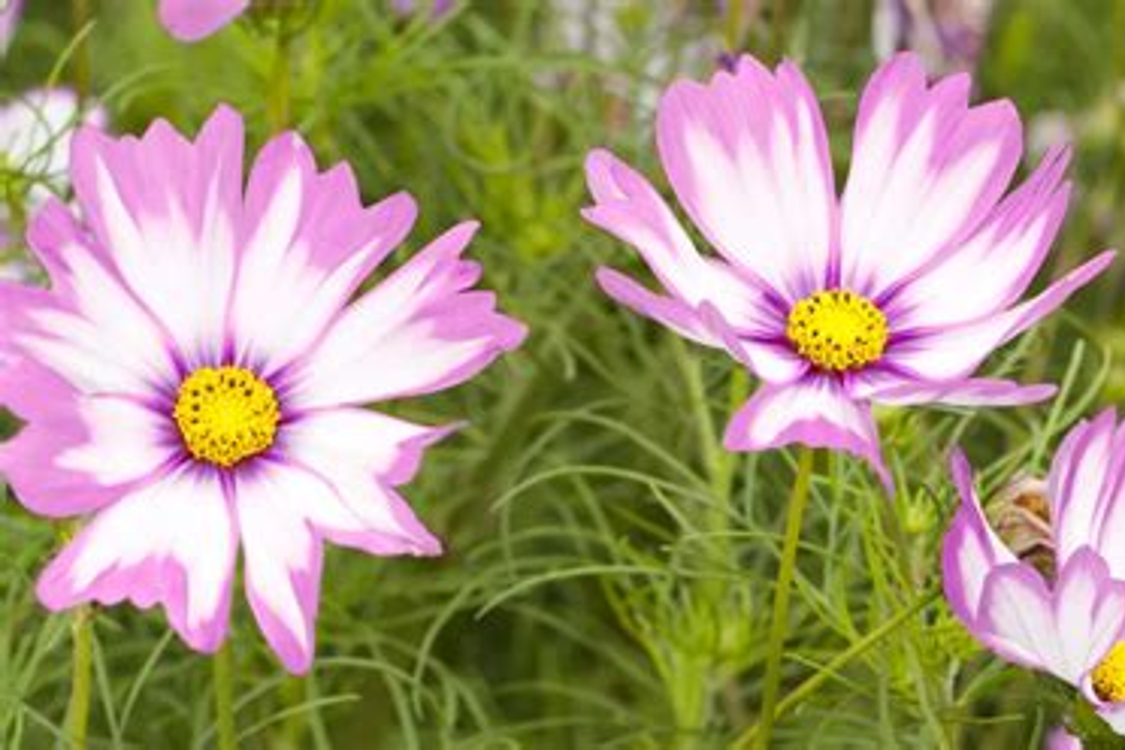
Question: For a 9 centimetres opening, is the flower head in profile at (845, 255) narrow enough? Yes or no?
Answer: Yes.

Question: What's the end-to-end length of the pink-striped petal at (303, 252)? Answer in a sentence.
Answer: My estimate is 3.1 centimetres.

Question: Estimate the pink-striped petal at (303, 252)'s real width, not how big it looks in the image. Tell me briefly.
Answer: Approximately 1.8 centimetres.

Question: In the real world, how wide is the flower disc floret at (225, 415)? Answer in a sentence.
Answer: I'd put it at 1.5 centimetres.

Question: Estimate the camera's range to the flower head in profile at (845, 255). Tell me briefly.
Answer: Close to 56.5 centimetres.

